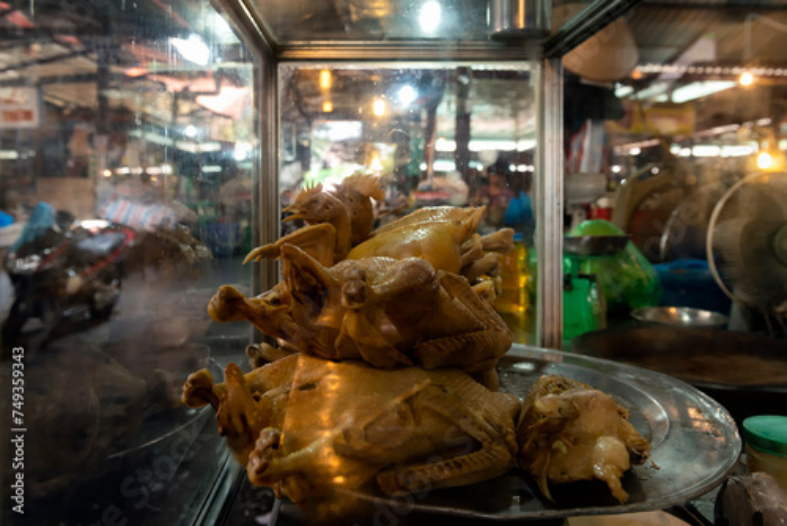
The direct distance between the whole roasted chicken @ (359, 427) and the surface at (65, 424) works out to 204 mm.
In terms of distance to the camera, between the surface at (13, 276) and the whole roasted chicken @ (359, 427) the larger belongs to the whole roasted chicken @ (359, 427).
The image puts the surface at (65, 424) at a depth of 425 mm.
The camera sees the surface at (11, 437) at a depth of 382 mm.
